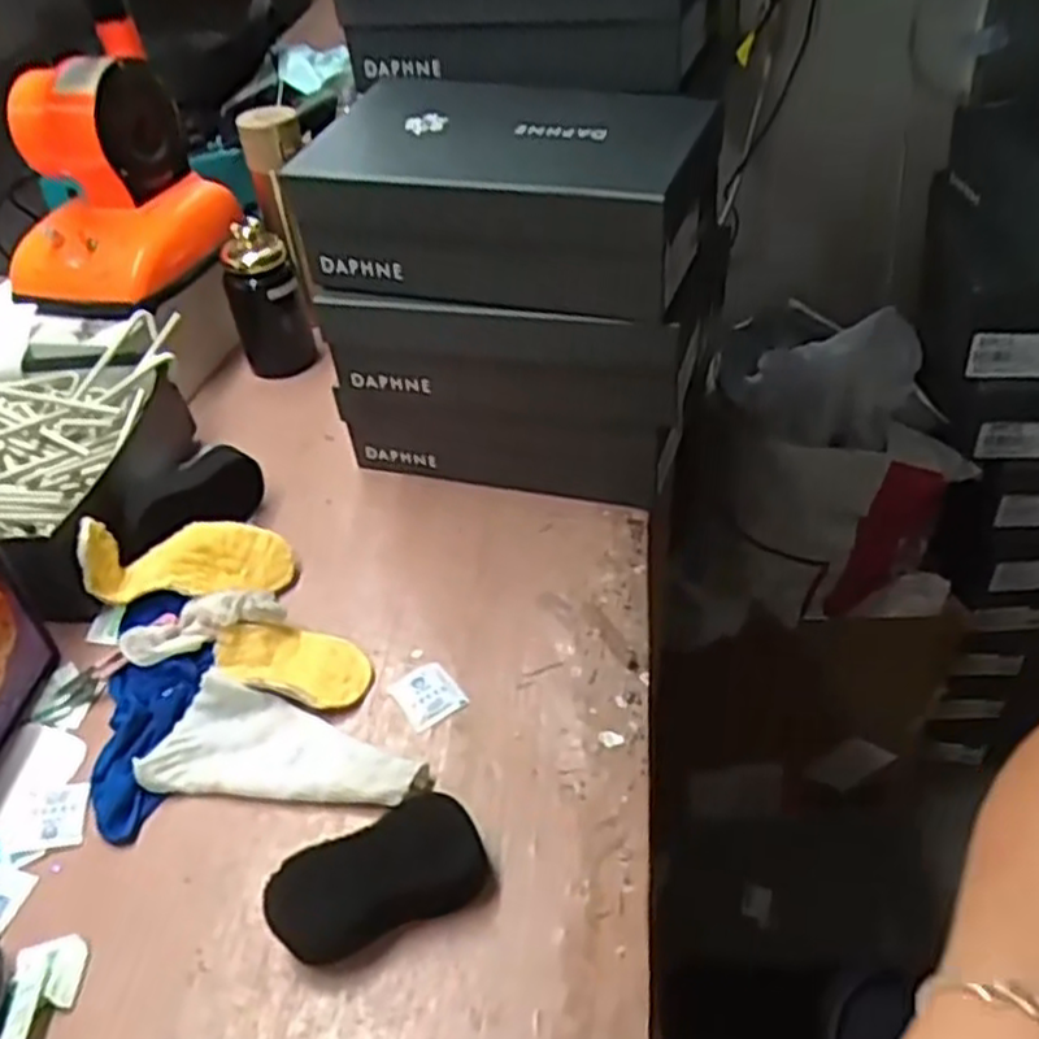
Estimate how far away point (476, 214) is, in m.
0.669
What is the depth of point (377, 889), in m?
0.541
